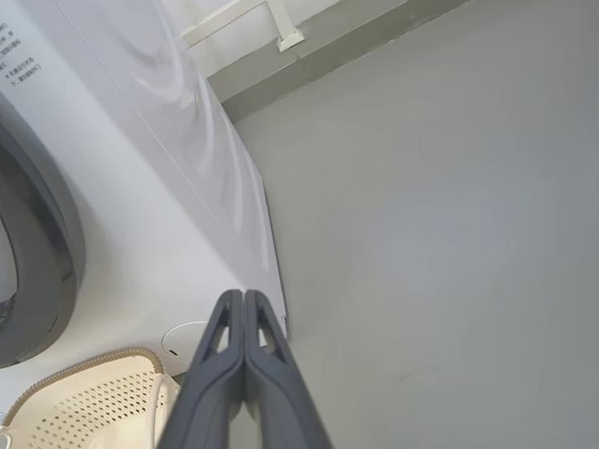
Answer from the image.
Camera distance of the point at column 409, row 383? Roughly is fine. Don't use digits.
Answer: Seventeen inches.
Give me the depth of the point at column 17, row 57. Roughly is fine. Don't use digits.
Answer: Ten inches.
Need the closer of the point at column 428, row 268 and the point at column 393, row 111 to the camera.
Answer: The point at column 428, row 268.
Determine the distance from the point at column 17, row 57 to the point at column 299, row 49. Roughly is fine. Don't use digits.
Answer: Thirty-two inches.
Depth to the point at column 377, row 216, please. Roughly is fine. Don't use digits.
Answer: Twenty-four inches.
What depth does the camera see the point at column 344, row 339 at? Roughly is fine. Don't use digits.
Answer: Nineteen inches.
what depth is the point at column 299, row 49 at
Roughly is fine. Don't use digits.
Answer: Thirty-nine inches.
